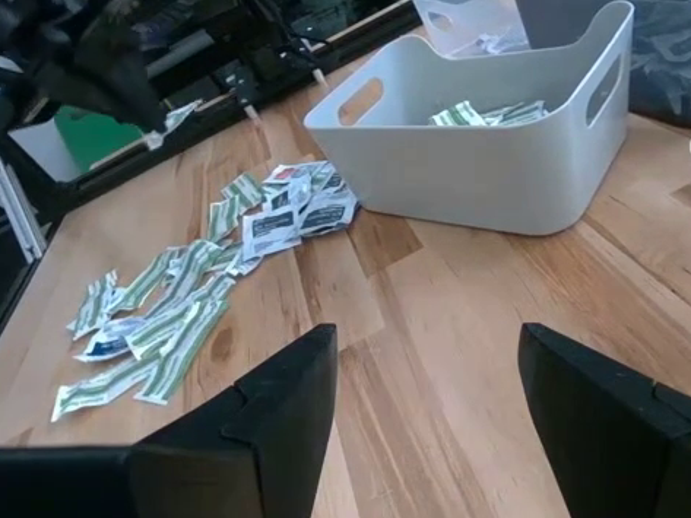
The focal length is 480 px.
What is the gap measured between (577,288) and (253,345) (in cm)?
20.6

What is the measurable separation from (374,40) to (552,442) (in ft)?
2.307

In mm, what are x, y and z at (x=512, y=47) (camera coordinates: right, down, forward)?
(171, -218, 467)

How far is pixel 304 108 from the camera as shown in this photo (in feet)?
2.011

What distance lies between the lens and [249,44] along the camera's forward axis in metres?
0.650

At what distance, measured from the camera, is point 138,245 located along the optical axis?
52.0cm

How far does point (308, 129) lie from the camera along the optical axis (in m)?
0.328

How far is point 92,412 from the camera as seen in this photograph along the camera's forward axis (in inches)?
13.56

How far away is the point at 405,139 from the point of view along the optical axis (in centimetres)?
27.2

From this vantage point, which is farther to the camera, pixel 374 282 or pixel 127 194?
pixel 127 194

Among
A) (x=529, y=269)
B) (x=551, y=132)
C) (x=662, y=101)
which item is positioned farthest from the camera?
(x=662, y=101)

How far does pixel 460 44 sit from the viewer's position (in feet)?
1.704

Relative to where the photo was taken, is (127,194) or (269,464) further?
(127,194)

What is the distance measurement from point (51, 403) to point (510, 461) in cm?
34.5

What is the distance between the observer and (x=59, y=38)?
0.351 meters

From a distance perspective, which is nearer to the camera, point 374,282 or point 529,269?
point 529,269

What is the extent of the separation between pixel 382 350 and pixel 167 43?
0.946 meters

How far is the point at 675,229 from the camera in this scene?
235 mm

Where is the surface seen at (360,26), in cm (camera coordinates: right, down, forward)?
(2.3, -35.1, 70.8)

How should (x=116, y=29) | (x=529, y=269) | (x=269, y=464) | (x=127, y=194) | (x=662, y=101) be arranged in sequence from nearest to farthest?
(x=269, y=464)
(x=529, y=269)
(x=662, y=101)
(x=116, y=29)
(x=127, y=194)

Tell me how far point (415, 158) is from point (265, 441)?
24.2 cm

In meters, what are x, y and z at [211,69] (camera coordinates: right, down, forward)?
(-0.272, -0.388, 0.983)

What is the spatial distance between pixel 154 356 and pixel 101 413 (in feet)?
0.161
